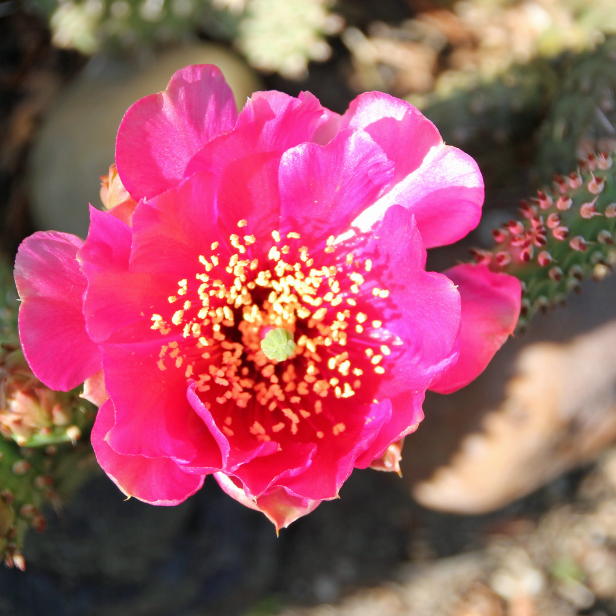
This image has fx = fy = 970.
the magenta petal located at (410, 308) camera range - 15.9 centimetres
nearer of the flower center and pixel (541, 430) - The flower center
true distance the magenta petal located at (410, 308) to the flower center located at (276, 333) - 2.3 centimetres
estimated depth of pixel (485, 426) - 22.8 centimetres
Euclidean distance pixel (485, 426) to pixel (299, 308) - 7.9 centimetres
